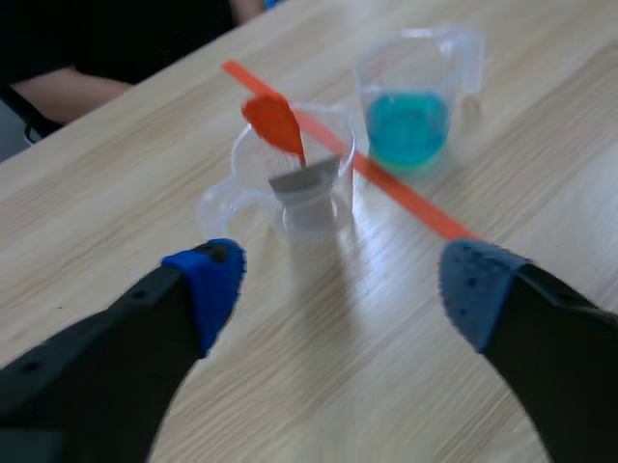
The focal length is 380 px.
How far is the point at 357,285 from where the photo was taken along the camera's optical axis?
12.12 inches

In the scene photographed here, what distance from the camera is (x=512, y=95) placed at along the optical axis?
39.4cm

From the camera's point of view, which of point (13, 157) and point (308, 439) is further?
point (13, 157)

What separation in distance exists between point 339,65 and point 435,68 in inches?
6.23

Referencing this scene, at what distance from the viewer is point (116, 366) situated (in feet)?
0.249

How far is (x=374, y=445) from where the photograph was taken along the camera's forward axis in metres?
0.247

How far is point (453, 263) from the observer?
0.119m

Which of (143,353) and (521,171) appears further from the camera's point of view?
(521,171)

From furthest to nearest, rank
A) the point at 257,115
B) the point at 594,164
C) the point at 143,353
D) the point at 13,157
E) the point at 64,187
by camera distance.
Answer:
1. the point at 13,157
2. the point at 64,187
3. the point at 594,164
4. the point at 257,115
5. the point at 143,353

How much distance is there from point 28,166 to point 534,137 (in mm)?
568

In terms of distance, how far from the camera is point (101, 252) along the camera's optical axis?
0.370 meters

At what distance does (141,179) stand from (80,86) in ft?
0.836

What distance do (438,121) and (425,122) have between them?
0.048 ft

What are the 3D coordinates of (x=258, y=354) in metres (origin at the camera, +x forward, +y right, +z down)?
(0.291, -0.041, 0.088)

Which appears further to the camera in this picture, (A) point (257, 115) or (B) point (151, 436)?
(A) point (257, 115)

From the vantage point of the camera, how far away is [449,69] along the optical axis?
331 millimetres

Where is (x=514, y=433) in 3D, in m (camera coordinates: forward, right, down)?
(0.238, 0.128, 0.123)

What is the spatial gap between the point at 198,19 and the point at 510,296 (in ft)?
2.261

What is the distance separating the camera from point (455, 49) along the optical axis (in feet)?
1.064

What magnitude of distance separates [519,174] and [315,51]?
30.3cm

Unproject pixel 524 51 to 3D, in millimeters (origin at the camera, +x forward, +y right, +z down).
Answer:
(428, 243, -215)

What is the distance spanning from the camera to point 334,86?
44.8 centimetres

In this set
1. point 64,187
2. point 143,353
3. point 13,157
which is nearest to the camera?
point 143,353
